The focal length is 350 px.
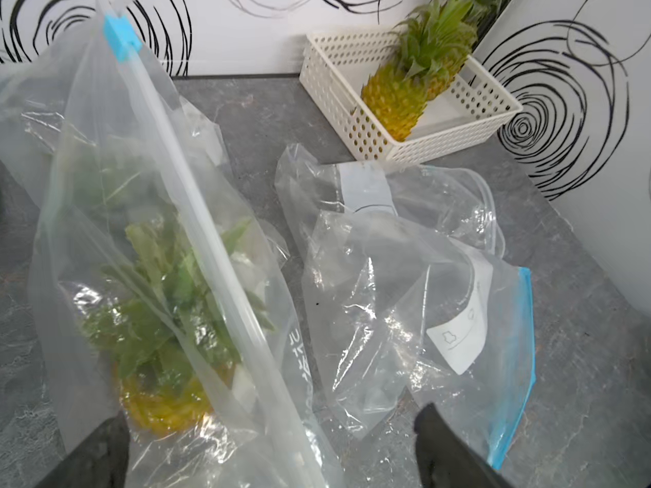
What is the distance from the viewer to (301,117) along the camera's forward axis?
0.59 metres

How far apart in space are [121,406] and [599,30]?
2.885 ft

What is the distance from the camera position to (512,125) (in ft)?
2.65

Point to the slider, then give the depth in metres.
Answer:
[118, 35], 0.117 metres

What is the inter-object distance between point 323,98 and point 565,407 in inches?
20.94

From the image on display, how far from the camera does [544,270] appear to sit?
617mm

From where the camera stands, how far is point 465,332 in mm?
326

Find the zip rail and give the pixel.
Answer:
[204, 225]

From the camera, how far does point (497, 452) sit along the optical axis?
423mm

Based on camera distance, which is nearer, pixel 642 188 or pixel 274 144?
pixel 274 144

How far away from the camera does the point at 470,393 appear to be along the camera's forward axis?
1.464 feet

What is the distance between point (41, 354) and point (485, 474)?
37.1 centimetres

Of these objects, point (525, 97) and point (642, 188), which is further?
point (525, 97)

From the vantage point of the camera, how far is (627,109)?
0.66 m

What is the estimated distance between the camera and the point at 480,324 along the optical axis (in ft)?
1.11

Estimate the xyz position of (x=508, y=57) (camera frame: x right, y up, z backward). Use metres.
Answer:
(0.369, 0.365, -0.787)

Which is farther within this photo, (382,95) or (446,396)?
(382,95)

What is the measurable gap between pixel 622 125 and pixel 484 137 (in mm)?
197

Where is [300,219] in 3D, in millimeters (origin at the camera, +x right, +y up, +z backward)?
(-34, 28, -414)
